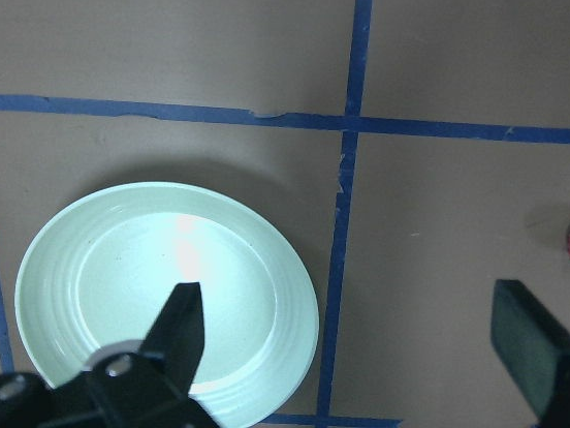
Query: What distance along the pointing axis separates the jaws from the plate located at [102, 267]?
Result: 15.1 centimeters
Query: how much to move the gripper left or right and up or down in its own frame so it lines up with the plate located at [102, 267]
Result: 15.4 centimeters to the left, then 5.3 centimeters down
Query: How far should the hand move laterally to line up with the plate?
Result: 15.4 centimeters to the left
